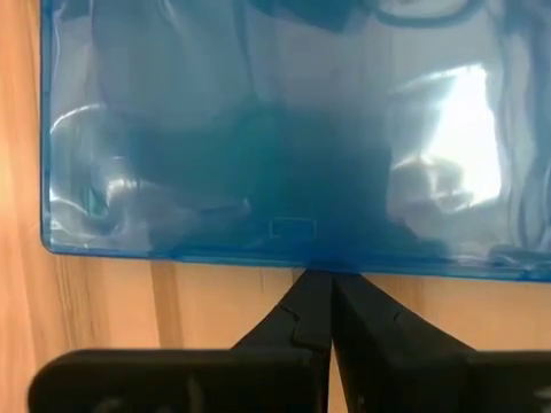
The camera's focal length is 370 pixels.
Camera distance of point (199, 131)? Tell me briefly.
107 mm from the camera.

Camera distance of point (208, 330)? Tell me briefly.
111 mm from the camera.

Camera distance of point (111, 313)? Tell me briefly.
114 mm from the camera.

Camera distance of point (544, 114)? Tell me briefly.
98 mm from the camera.

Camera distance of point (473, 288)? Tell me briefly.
103 mm from the camera.

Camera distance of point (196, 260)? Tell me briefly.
108 mm from the camera.

